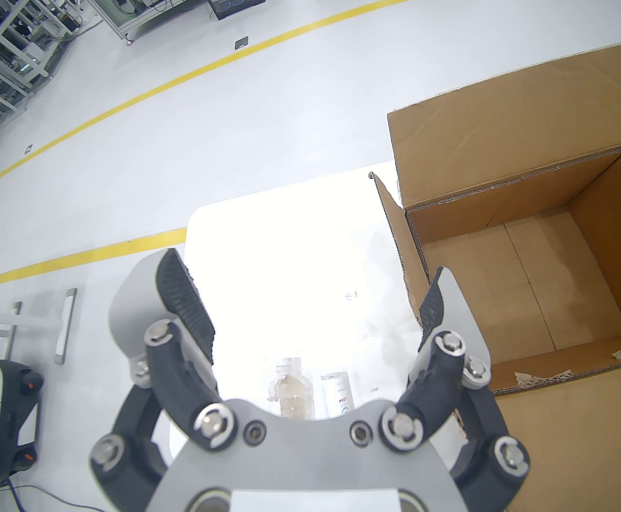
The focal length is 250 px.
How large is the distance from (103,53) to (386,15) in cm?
322.5

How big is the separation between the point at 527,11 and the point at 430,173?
6.505 feet

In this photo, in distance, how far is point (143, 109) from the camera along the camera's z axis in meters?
1.981

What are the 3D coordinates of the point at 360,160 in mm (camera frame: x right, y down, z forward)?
(254, -488, 1270)

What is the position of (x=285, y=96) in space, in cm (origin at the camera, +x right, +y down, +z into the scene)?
(-16.0, -100.5, 155.6)

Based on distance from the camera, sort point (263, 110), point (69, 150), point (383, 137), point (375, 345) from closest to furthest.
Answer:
point (375, 345) → point (383, 137) → point (263, 110) → point (69, 150)

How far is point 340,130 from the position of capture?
135.9 cm

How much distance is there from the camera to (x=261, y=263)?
560 mm

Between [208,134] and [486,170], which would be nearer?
[486,170]

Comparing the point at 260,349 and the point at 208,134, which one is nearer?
the point at 260,349

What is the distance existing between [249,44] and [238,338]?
7.385ft

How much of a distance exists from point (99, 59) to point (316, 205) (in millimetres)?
3870

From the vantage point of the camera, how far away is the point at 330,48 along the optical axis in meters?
1.584

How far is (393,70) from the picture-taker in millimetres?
1388

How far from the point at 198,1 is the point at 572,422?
3.649 metres

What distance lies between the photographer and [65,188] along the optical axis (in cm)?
198.2

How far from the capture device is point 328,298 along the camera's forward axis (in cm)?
49.3

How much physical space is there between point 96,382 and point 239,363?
1.420m

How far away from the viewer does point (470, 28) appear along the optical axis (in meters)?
1.336

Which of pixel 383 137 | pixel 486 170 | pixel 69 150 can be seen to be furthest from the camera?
pixel 69 150

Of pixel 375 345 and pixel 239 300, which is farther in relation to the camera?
pixel 239 300

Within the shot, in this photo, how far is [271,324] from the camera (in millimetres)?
512

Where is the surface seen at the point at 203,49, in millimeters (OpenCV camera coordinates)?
(-904, -1733, 2009)
